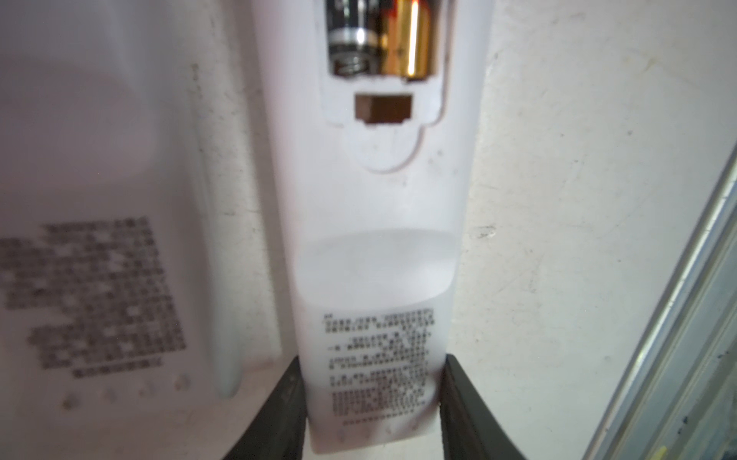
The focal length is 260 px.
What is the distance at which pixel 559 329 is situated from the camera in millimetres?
114

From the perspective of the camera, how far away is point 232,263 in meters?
0.080

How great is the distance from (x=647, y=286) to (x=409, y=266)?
4.90 inches

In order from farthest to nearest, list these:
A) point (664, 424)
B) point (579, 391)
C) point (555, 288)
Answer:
point (664, 424) → point (579, 391) → point (555, 288)

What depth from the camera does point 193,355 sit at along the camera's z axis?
0.069 metres

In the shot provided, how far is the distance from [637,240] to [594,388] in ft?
0.248

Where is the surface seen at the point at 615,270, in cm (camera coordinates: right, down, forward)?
(10.5, 1.8, 11.0)

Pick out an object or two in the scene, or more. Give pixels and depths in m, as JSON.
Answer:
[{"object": "remote control", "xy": [379, 191], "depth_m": 0.064}]

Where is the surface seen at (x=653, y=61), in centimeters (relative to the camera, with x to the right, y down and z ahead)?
(9.4, -5.1, 8.6)

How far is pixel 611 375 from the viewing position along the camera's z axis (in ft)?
0.430

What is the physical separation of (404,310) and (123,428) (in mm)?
108

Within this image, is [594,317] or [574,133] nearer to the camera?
[574,133]

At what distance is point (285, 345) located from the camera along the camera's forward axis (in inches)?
3.65

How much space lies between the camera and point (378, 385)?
0.258 ft

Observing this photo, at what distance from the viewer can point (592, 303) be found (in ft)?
0.371

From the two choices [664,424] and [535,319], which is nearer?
[535,319]

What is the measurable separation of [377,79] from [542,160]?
6.5 cm

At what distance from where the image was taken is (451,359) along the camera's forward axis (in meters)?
0.082
